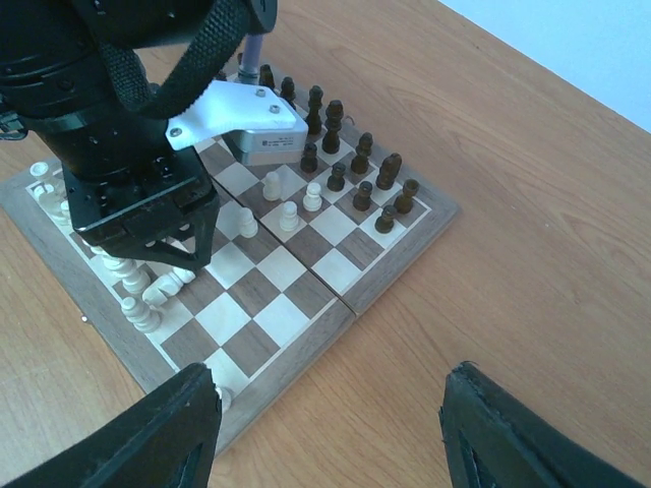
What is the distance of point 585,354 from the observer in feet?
1.077

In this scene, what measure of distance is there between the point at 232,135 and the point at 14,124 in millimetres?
99

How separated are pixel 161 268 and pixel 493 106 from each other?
0.406 m

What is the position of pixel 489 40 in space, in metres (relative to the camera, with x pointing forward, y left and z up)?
(0.531, -0.220, 0.273)

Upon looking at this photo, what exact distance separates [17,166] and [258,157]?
28.6 cm

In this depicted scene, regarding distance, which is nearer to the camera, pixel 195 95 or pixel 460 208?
pixel 195 95

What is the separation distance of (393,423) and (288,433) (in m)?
0.076

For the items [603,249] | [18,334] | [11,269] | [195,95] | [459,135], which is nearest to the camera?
[195,95]

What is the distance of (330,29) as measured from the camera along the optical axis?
511 millimetres

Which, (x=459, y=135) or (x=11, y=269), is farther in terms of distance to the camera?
(x=459, y=135)

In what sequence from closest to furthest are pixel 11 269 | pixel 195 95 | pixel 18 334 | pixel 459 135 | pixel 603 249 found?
pixel 195 95 < pixel 18 334 < pixel 11 269 < pixel 603 249 < pixel 459 135

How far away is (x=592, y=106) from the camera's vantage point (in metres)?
0.483

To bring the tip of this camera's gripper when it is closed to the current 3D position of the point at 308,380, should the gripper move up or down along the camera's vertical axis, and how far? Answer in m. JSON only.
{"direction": "down", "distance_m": 0.070}

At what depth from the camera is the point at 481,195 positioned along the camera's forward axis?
1.313 feet

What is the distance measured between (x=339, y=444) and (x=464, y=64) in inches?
18.13

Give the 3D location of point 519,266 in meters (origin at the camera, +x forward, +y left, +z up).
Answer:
(0.364, -0.177, -0.022)

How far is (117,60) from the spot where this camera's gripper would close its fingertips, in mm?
154

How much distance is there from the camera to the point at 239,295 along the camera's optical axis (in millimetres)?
301

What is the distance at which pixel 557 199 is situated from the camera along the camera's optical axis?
0.407m

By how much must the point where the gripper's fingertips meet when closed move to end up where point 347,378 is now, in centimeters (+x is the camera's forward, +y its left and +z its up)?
(20.8, -1.5, -6.9)

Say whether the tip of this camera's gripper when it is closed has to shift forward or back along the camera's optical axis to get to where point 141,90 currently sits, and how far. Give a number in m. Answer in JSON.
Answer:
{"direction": "forward", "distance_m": 0.074}

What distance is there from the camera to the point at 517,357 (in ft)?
1.058

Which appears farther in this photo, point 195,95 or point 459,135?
point 459,135

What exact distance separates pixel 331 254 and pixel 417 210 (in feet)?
0.297

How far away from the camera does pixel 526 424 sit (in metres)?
0.062

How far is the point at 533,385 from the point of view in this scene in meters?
0.312

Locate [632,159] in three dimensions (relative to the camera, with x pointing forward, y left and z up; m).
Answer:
(0.445, -0.346, 0.095)
